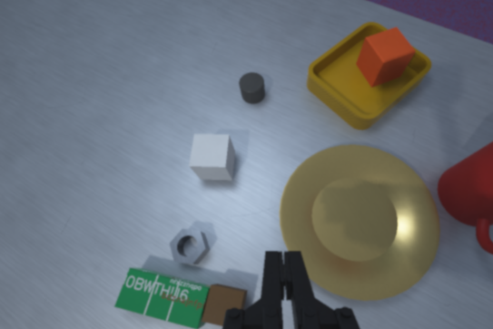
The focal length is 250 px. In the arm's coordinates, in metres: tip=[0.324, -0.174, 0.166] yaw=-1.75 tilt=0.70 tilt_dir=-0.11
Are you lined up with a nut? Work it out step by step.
Nut: pixel (179, 245)
Where the gripper would land if it went straight down: (282, 265)
Error right in the picture ≈ -0.103 m
Error up in the picture ≈ 0.020 m
Picture right, in the arm's axes = (cos(yaw), sin(yaw)) = (cos(-1.75), sin(-1.75)) = (-0.178, -0.984)
Picture up, in the arm's axes = (-sin(yaw), cos(yaw)) = (0.984, -0.178)
Move = error right × picture right + error up × picture up = -0.103 × (-0.178, -0.984) + 0.020 × (0.984, -0.178) = (0.038, 0.098) m
Goal = tip + move = (0.324, -0.174) + (0.038, 0.098) = (0.362, -0.076) m
Distance to move = √(0.038² + 0.098²) = 0.105 m
Lined up (within 0.02 m)? 0.105 ≥ 0.02, so no
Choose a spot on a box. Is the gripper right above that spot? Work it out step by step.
Box: pixel (163, 297)
Where the gripper would land if it went straight down: (282, 265)
Error right in the picture ≈ -0.108 m
Error up in the picture ≈ -0.029 m
Picture right, in the arm's axes = (cos(yaw), sin(yaw)) = (cos(-1.75), sin(-1.75)) = (-0.178, -0.984)
Picture up, in the arm's axes = (-sin(yaw), cos(yaw)) = (0.984, -0.178)
Move = error right × picture right + error up × picture up = -0.108 × (-0.178, -0.984) + (-0.029) × (0.984, -0.178) = (-0.009, 0.111) m
Goal = tip + move = (0.324, -0.174) + (-0.009, 0.111) = (0.315, -0.063) m
Distance to move = √((-0.009)² + 0.111²) = 0.111 m
Lined up (within 0.02 m)? 0.111 ≥ 0.02, so no
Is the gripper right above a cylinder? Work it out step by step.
Cylinder: pixel (252, 87)
Where the gripper would land if it went straight down: (282, 265)
Error right in the picture ≈ -0.031 m
Error up in the picture ≈ 0.201 m
Picture right, in the arm's axes = (cos(yaw), sin(yaw)) = (cos(-1.75), sin(-1.75)) = (-0.178, -0.984)
Picture up, in the arm's axes = (-sin(yaw), cos(yaw)) = (0.984, -0.178)
Move = error right × picture right + error up × picture up = -0.031 × (-0.178, -0.984) + 0.201 × (0.984, -0.178) = (0.203, -0.005) m
Goal = tip + move = (0.324, -0.174) + (0.203, -0.005) = (0.527, -0.179) m
Distance to move = √(0.203² + (-0.005)²) = 0.203 m
Lined up (within 0.02 m)? 0.203 ≥ 0.02, so no
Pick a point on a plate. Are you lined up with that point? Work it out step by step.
Plate: pixel (360, 222)
Where the gripper would land if it went straight down: (282, 265)
Error right in the picture ≈ 0.082 m
Error up in the picture ≈ 0.042 m
Picture right, in the arm's axes = (cos(yaw), sin(yaw)) = (cos(-1.75), sin(-1.75)) = (-0.178, -0.984)
Picture up, in the arm's axes = (-sin(yaw), cos(yaw)) = (0.984, -0.178)
Move = error right × picture right + error up × picture up = 0.082 × (-0.178, -0.984) + 0.042 × (0.984, -0.178) = (0.027, -0.088) m
Goal = tip + move = (0.324, -0.174) + (0.027, -0.088) = (0.351, -0.262) m
Distance to move = √(0.027² + (-0.088)²) = 0.092 m
Lined up (within 0.02 m)? 0.092 ≥ 0.02, so no
